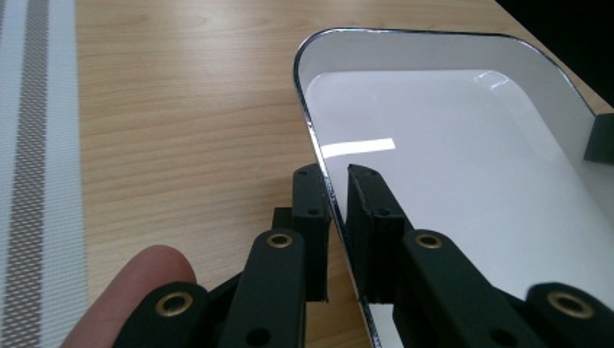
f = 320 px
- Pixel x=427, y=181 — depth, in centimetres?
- 15.6 cm.
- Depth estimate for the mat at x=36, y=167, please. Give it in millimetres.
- 148 mm.
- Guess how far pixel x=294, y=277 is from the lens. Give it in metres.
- 0.060 m.
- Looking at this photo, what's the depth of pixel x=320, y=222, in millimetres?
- 78 mm.
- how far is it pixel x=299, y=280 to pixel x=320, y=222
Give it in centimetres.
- 2.1 cm.
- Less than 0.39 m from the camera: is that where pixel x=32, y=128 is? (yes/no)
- Yes.
